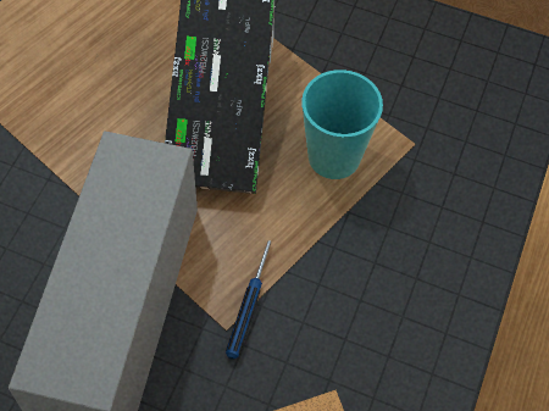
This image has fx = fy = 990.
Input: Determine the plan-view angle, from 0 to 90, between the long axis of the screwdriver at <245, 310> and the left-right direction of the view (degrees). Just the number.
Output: 73
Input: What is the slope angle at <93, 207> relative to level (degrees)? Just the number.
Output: 0
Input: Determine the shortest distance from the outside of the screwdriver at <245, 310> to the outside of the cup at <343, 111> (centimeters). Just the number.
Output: 8.5
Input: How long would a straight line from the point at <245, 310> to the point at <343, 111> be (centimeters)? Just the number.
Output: 20.8
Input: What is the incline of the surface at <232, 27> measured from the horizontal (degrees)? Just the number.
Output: 25
